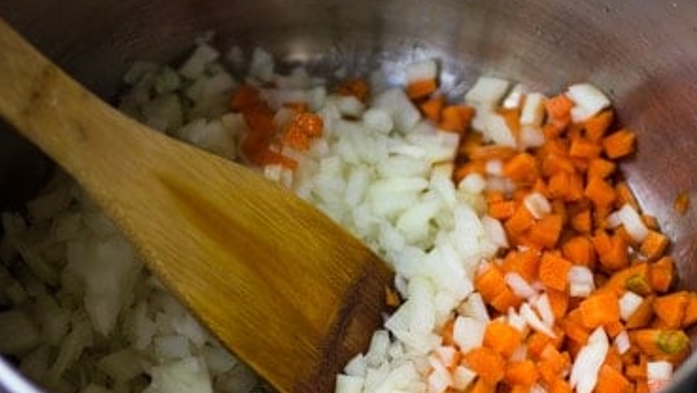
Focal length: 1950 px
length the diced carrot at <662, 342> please Roughly 1.7cm.
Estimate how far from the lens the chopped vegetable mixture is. Roughly 58.4cm from the viewpoint.
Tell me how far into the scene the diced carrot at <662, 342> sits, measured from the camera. Estimated at 55.6cm.
